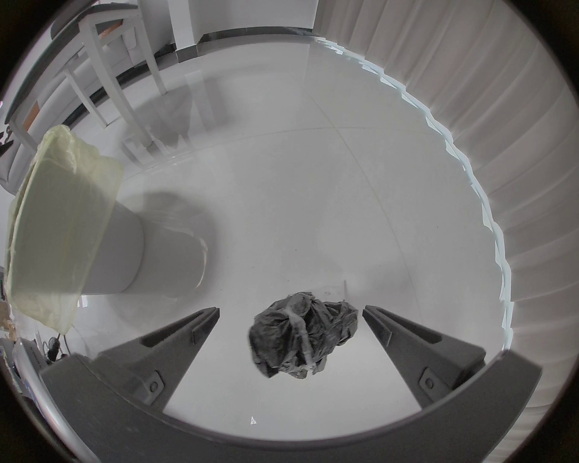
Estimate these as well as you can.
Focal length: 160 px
### What's the range from the camera to point (245, 158) in inches? Just the number.
12.5

### Measured from the camera, is point (369, 234) farther than point (177, 292)? (yes/no)
Yes

### How far is point (304, 222) from where the picture was taken in inches? Just the number.
11.2

### Is the camera more than 20 inches away from point (301, 137)? (yes/no)
No

### Tell me how far it is between point (248, 134) and point (304, 222). Give it in inches. Just the number.
10.3

### Depth check: is point (159, 184) in front of point (248, 134) from the camera's point of view? (yes/no)
Yes

### Could you tell me how far apart point (301, 137) and point (177, 292) really are in inches? Just the number.
16.7

